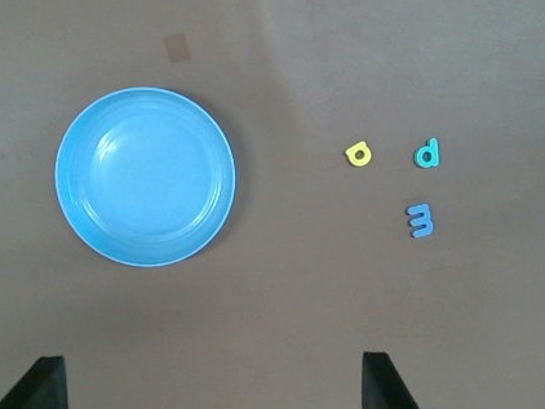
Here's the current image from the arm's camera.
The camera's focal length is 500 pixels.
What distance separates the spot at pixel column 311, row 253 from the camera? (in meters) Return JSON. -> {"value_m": 0.585}
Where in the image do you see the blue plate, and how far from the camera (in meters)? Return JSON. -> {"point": [143, 178], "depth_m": 0.559}
